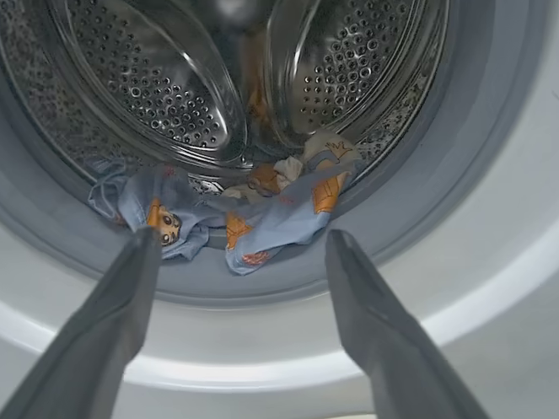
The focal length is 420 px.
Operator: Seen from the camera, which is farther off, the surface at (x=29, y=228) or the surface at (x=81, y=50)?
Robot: surface at (x=81, y=50)
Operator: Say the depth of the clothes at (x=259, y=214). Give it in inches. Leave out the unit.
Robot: 13.8
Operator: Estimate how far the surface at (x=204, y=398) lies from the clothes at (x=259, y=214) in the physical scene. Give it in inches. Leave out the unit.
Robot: 6.4
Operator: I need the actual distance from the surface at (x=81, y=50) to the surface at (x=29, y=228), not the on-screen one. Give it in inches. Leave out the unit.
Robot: 14.3
